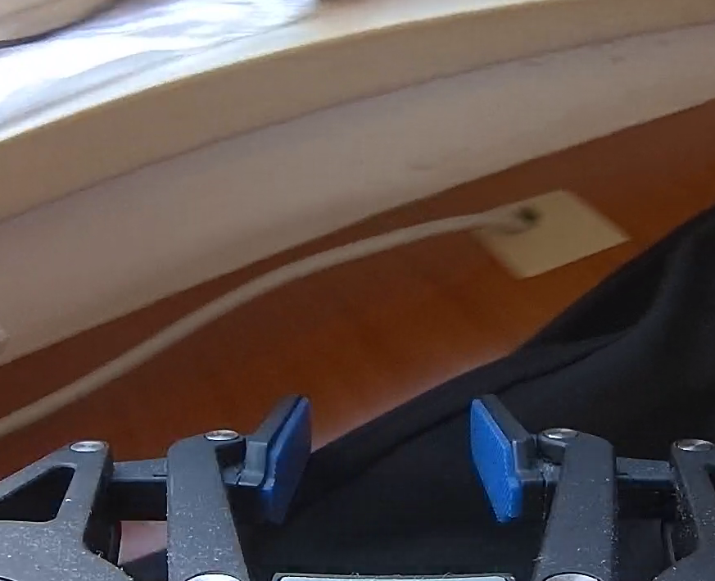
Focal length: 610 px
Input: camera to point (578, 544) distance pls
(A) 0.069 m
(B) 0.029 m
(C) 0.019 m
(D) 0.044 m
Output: (A)
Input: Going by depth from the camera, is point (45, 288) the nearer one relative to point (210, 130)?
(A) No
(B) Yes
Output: (A)
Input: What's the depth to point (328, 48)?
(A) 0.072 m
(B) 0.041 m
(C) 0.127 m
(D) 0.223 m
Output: (D)
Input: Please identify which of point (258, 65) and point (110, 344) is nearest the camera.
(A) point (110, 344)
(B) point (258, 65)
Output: (B)
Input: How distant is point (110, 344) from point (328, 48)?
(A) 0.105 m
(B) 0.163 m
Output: (B)
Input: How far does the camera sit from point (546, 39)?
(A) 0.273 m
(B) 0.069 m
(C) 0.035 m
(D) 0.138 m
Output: (A)
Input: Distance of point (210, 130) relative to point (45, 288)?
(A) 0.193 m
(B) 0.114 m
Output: (B)
